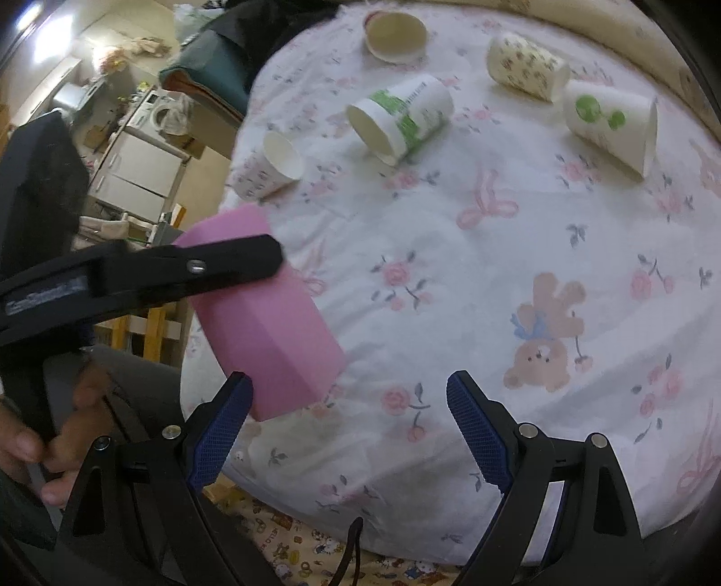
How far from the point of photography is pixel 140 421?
25.3cm

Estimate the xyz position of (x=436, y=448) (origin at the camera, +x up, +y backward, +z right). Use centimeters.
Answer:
(-9.4, -15.1, 5.5)

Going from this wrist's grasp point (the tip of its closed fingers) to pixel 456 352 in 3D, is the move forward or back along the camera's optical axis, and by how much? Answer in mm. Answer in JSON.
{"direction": "forward", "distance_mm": 45}

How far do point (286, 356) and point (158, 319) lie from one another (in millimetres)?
1521

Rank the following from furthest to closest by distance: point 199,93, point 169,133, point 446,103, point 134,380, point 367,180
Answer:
point 169,133
point 199,93
point 134,380
point 367,180
point 446,103

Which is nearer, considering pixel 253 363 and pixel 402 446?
pixel 253 363

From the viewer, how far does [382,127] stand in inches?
7.28

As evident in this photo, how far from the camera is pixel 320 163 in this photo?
0.951 ft

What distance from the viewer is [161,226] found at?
51.30 inches

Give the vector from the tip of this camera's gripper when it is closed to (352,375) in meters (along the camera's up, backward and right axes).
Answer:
(-0.021, -0.079, 0.001)

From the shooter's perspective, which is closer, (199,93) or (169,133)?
(199,93)

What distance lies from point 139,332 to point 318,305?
156.5 cm

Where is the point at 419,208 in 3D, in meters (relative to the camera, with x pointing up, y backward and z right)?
(0.076, -0.216, 0.058)

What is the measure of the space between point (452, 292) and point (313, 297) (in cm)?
11.8

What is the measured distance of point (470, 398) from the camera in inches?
3.59

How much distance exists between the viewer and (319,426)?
204 mm

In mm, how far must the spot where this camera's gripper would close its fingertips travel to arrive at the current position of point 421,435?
81

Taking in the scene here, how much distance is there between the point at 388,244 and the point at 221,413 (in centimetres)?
18.0

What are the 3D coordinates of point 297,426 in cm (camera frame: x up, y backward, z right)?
(-10.6, -21.3, -4.4)

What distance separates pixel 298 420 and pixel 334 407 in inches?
1.44

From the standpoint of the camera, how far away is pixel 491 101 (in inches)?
7.76

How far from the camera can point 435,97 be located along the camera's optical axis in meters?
0.184

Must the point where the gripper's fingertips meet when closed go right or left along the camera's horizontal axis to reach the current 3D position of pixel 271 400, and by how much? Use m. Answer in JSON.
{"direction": "left", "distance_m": 0.037}

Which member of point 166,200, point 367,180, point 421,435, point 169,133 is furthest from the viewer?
point 166,200

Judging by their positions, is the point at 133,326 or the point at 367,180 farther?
the point at 133,326

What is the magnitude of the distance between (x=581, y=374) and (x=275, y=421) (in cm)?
24.1

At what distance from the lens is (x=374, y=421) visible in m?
0.187
